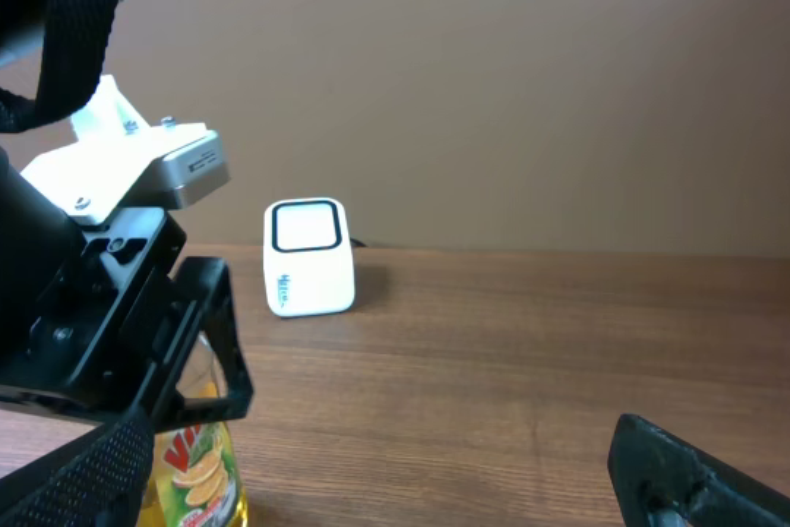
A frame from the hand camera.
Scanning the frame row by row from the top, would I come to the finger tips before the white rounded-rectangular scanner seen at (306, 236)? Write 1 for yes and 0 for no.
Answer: 0.
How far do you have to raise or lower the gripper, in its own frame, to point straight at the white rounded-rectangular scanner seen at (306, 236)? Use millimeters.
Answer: It's 113 mm down in the gripper's frame.
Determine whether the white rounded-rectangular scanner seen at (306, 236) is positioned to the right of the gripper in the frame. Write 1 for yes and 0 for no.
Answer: 0
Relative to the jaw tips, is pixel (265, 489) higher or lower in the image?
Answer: Pixel (265, 489) is lower in the image.
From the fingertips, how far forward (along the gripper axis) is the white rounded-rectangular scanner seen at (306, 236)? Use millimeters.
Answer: Still 397 mm.
